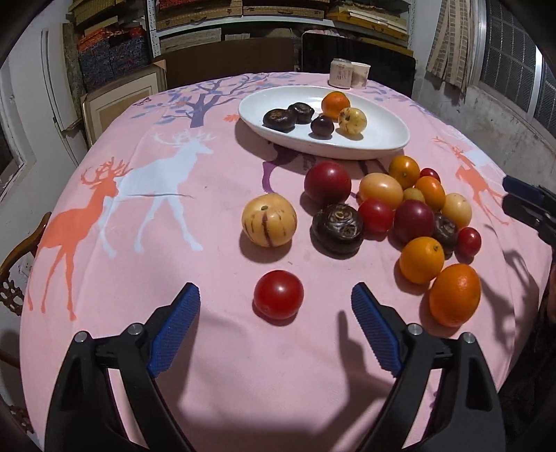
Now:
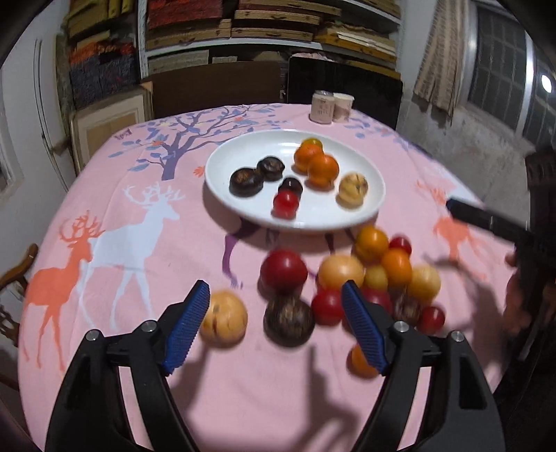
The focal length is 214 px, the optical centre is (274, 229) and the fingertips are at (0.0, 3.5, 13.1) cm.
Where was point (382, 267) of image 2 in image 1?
[418, 189]
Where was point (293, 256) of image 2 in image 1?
[338, 168]
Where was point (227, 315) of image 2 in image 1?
[278, 211]
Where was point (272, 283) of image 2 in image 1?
[318, 192]
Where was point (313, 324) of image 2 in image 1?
[362, 232]
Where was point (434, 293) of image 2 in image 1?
[467, 220]
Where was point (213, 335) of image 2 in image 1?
[263, 236]
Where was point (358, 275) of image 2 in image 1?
[397, 191]
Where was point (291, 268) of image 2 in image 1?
[336, 178]
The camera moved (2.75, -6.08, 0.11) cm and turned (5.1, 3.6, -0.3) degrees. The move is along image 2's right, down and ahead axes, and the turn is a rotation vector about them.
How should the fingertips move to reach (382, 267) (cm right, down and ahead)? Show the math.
Same point in image 1: (418, 189)
Lens distortion: too large to triangulate
Depth by eye ≈ 18.9 cm
Right of the camera ≈ 10.6 cm
Down from the camera ≈ 3.8 cm
From the fingertips = (right, down, depth) - fingertips = (10.6, 3.8, 18.9) - (0.0, 3.5, 13.1) = (10.6, 0.3, 5.8) cm
If I closed now, would that point be between the fingertips? no
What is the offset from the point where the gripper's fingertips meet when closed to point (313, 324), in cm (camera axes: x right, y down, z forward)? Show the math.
Same point in image 1: (362, 232)
Lens distortion: too large to triangulate
Depth by eye ≈ 15.6 cm
Right of the camera ≈ 3.1 cm
Down from the camera ≈ 7.5 cm
From the fingertips = (right, down, depth) - fingertips = (3.1, 7.5, 15.6) - (0.0, 3.5, 13.1) = (3.1, 4.0, 2.5) cm
If I closed now, would that point be between the fingertips? no
